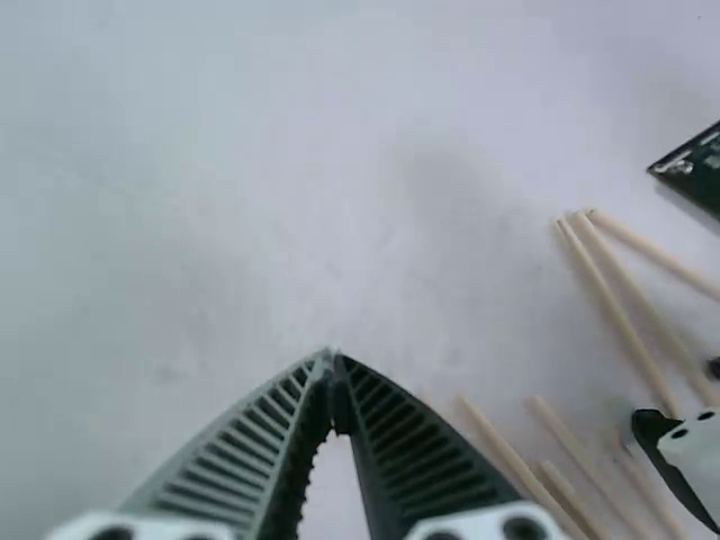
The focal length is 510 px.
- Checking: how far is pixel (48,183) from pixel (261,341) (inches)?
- 4.4 inches.
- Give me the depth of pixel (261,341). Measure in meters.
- 0.199 meters.
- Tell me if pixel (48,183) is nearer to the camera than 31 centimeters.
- Yes.
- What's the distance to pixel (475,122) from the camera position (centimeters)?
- 22.9 centimeters.
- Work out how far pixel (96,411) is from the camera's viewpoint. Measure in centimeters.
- 19.0 centimeters.
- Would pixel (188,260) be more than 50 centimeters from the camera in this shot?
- No.
